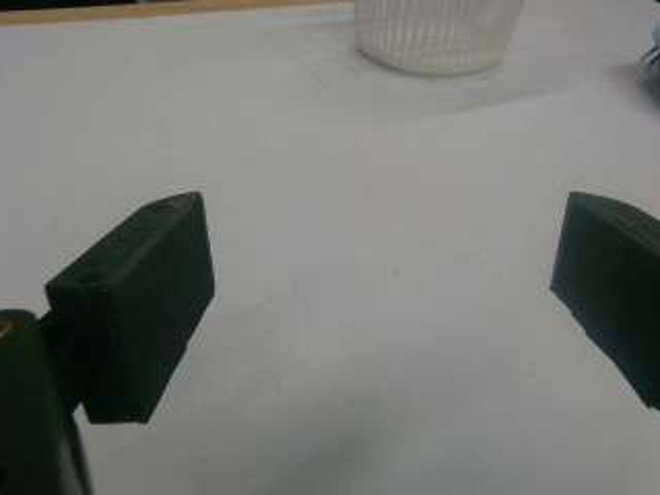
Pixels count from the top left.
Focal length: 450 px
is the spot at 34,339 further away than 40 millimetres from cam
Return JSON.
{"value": true}
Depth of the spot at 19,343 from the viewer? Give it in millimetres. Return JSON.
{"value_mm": 64}
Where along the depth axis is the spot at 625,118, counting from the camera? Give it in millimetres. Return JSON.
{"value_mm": 306}
